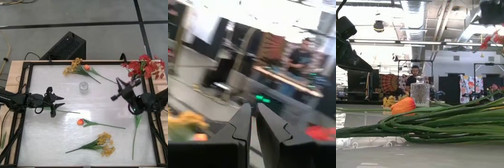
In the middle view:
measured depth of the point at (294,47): 10.6 feet
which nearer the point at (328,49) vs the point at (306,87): The point at (306,87)
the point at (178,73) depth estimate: 10.1 feet
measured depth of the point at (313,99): 8.9 feet
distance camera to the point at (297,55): 10.6 feet
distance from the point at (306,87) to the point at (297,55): 2.6 feet
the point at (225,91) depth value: 9.9 feet
